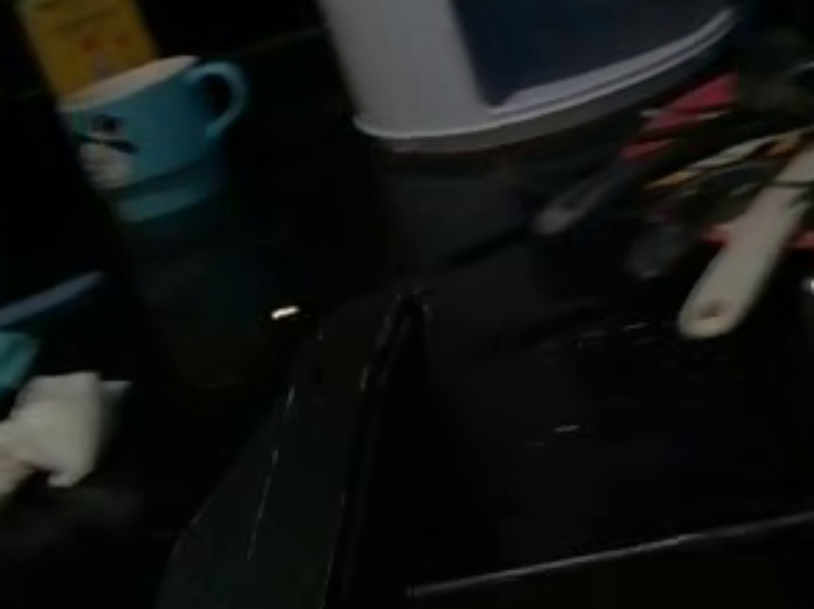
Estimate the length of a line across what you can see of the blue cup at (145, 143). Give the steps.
Real span ≈ 9.9 cm
Edge pixels: (85, 166), (243, 106)
Apparent span = sqrt((243 - 85)^2 + (166 - 106)^2) = 169 px
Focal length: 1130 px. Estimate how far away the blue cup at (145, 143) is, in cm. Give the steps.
Distance = focal length * real span / apparent span = 1130 * 9.9 / 169 = 66.2 cm
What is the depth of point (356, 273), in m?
0.494
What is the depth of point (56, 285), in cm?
60.4
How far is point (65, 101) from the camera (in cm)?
70.8
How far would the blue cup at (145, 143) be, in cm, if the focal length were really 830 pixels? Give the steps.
Distance = focal length * real span / apparent span = 830 * 9.9 / 169 = 48.6 cm
